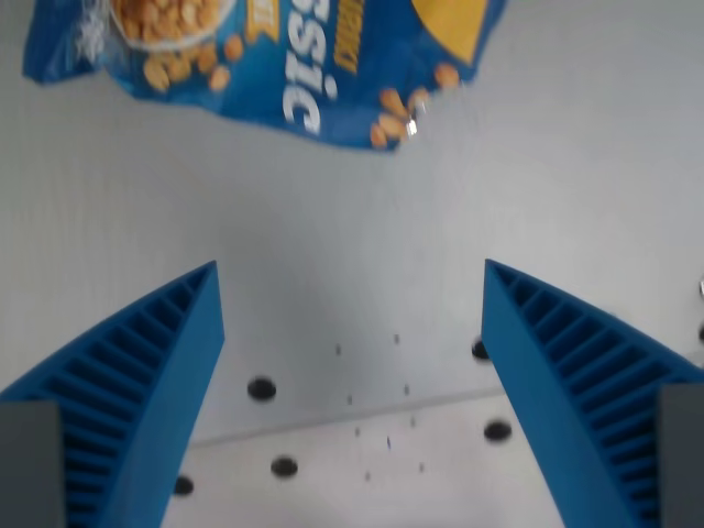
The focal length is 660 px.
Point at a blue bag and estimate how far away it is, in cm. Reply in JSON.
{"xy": [338, 72], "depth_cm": 31.3}
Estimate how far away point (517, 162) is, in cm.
35.4
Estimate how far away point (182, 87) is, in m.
0.331
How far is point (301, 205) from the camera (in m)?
0.362
